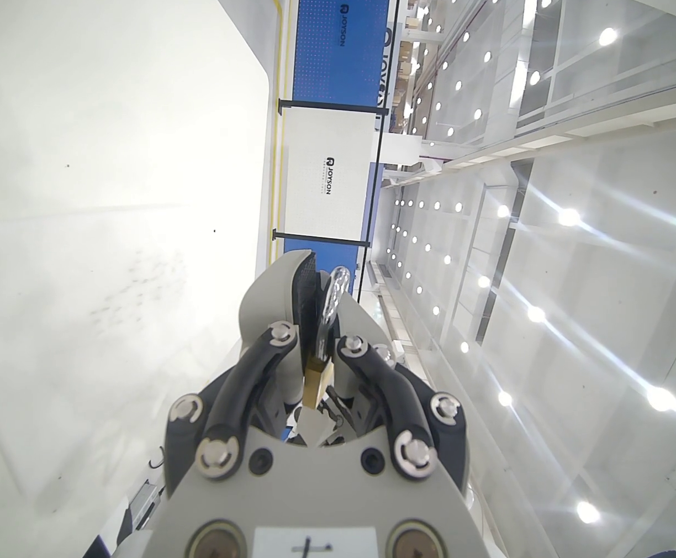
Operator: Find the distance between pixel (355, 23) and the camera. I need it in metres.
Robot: 2.50 m
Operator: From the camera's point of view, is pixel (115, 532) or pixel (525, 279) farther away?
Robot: Pixel (525, 279)
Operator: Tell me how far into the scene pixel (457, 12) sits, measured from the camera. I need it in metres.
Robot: 8.99 m
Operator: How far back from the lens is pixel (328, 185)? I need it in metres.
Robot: 3.12 m
